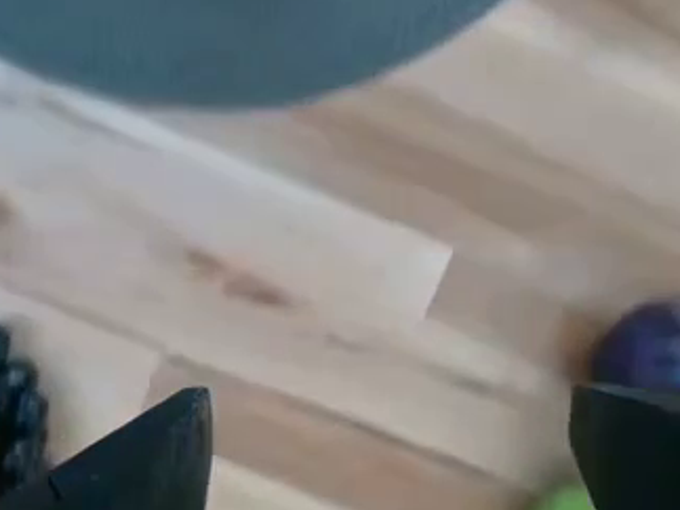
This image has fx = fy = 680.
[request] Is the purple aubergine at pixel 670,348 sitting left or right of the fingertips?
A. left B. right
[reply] B
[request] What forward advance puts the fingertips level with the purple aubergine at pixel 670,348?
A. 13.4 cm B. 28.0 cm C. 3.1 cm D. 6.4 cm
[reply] A
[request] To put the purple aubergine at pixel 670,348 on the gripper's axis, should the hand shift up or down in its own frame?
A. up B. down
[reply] B
